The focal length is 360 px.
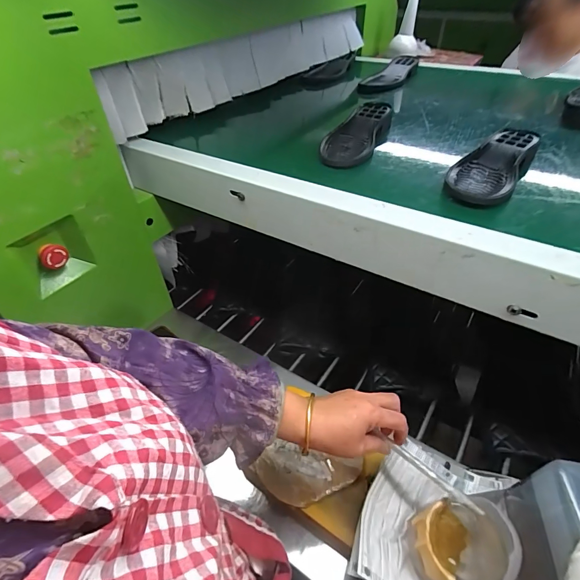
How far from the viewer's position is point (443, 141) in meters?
0.576

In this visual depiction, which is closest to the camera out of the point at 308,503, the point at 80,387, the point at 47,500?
the point at 47,500

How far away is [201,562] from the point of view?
0.710 ft

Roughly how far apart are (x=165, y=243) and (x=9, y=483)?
610mm

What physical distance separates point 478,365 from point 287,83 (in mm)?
843

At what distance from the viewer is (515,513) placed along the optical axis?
1.303 feet

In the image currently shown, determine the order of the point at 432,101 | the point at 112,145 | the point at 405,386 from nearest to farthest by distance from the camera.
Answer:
the point at 112,145 → the point at 405,386 → the point at 432,101

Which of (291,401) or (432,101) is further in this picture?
(432,101)

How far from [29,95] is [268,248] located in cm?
54.0

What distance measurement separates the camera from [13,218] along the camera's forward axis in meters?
0.482

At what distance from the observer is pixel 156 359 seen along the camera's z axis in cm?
34.6

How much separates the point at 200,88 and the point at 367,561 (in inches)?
30.27

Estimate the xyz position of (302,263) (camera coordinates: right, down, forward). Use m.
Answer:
(0.031, -0.066, 0.893)

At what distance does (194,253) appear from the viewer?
2.829 ft

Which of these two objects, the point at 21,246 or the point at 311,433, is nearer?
the point at 311,433

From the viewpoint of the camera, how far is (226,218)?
0.560 m

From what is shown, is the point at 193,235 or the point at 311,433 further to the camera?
the point at 193,235

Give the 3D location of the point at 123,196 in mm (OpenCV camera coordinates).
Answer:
(-277, -156, 595)

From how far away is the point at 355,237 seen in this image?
1.448 feet

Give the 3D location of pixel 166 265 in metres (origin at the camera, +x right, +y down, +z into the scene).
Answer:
(-0.261, -0.052, 0.755)

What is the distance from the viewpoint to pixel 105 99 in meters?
0.538

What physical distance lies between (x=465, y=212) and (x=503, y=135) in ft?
0.628

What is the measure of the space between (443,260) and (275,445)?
0.342 metres
